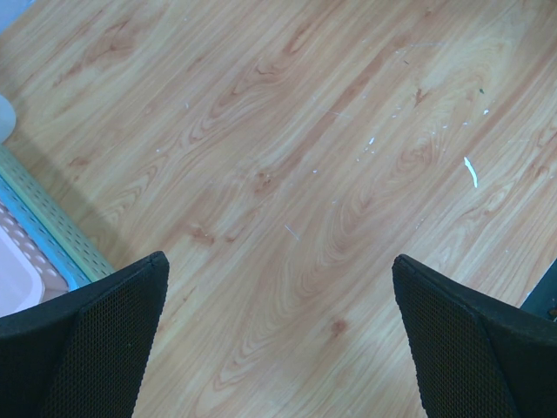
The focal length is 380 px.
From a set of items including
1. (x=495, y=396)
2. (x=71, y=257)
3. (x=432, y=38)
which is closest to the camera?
(x=495, y=396)

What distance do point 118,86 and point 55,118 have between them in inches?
3.50

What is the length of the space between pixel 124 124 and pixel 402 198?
1.092ft

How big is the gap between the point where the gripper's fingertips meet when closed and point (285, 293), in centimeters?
23.7

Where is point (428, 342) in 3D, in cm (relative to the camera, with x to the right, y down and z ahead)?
(4.5, 4.0, 11.2)

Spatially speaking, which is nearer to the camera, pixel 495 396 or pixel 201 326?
pixel 495 396

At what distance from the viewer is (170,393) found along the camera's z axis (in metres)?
0.36

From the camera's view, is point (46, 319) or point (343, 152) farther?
point (343, 152)

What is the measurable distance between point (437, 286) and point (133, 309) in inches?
3.56

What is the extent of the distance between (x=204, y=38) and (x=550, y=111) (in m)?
0.40

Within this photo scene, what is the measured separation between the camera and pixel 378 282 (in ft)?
1.21

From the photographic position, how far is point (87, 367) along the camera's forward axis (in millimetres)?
88

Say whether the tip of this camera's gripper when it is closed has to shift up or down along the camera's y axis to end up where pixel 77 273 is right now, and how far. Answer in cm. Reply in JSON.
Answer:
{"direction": "down", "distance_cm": 3.1}

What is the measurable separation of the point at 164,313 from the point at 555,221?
40.1 centimetres

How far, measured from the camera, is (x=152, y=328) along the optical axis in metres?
0.13

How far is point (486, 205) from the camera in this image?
37.5 centimetres

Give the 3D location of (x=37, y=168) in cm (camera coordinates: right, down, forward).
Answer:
(-29.0, -4.9, 45.1)

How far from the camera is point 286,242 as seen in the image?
15.37 inches

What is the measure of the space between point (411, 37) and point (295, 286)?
0.32 meters

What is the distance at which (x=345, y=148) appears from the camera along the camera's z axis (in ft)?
1.34

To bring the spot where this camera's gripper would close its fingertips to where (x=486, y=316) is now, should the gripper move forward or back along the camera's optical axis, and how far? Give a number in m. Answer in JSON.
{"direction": "back", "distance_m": 0.066}

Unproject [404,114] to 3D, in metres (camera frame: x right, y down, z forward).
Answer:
(0.138, -0.104, 0.411)

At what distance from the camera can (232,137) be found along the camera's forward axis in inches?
16.94

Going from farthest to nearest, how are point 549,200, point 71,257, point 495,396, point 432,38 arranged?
point 432,38
point 549,200
point 71,257
point 495,396

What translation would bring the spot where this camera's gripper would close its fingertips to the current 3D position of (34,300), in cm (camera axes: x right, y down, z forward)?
(-16.0, 4.0, 9.5)

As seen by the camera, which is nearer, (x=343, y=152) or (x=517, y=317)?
(x=517, y=317)

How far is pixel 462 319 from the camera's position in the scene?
0.298 ft
